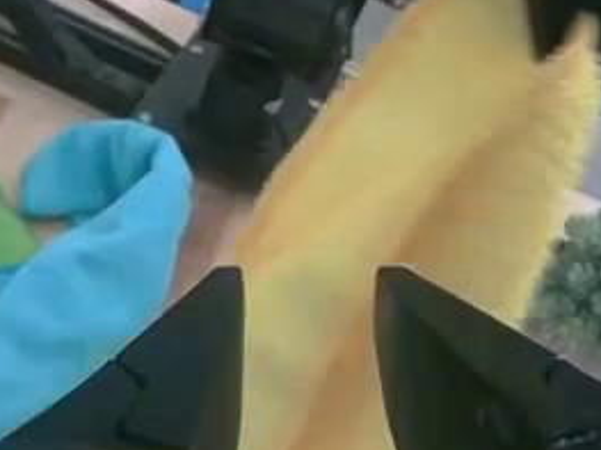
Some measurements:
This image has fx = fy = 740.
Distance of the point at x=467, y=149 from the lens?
About 0.150 meters.
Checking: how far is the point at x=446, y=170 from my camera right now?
About 0.151 meters.
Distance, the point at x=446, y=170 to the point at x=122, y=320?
About 0.275 meters.
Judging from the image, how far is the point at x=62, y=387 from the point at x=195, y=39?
About 0.332 meters.
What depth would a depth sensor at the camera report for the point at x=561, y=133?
About 0.142 meters.
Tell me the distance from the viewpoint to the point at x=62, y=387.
About 0.365 meters.
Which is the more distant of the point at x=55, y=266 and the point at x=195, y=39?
The point at x=195, y=39.
